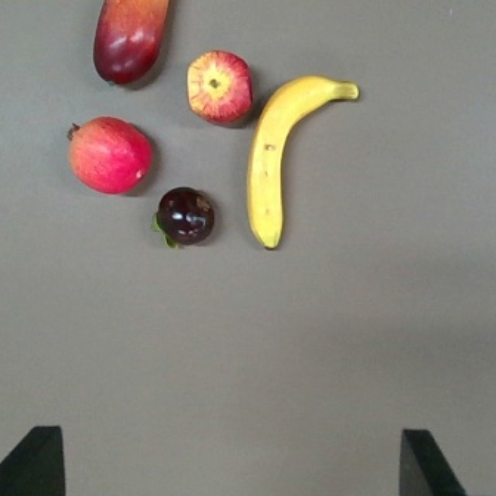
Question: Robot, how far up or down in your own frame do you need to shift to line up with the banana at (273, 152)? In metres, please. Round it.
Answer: up: 0.12m

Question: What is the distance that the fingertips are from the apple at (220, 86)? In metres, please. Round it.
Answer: 0.44m

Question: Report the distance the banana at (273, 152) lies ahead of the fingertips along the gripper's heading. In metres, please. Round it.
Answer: 0.43m

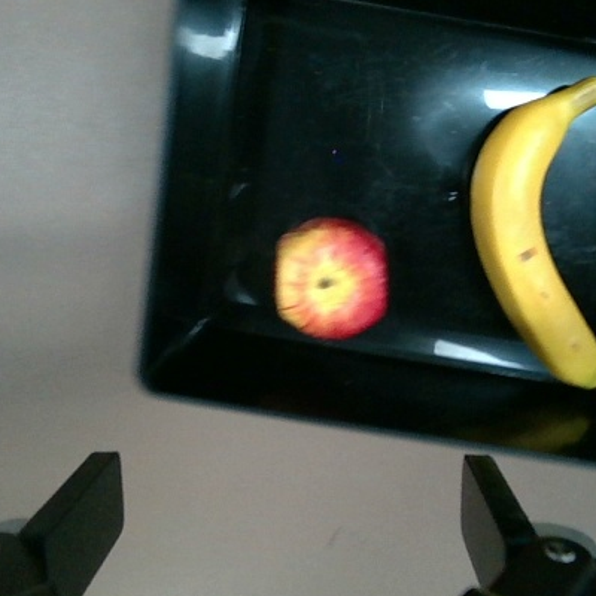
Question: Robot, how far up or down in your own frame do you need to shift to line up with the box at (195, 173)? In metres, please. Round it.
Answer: up: 0.10m

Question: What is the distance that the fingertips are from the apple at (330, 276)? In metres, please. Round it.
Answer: 0.16m

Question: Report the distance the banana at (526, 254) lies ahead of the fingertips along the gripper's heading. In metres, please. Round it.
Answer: 0.17m

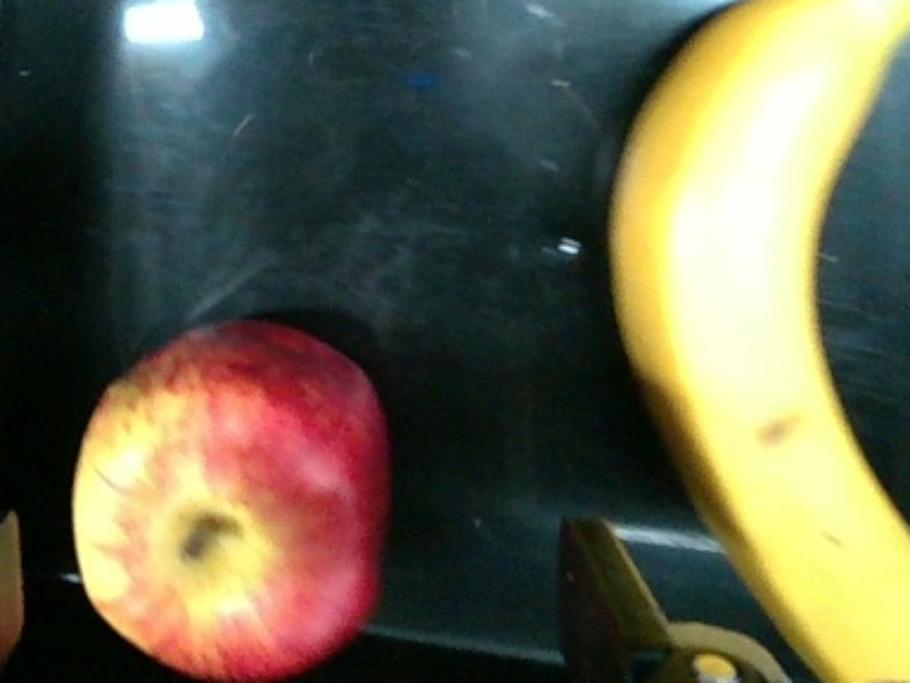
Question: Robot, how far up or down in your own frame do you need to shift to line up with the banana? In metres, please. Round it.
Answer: up: 0.03m

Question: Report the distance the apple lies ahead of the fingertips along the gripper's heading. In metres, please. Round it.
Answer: 0.01m

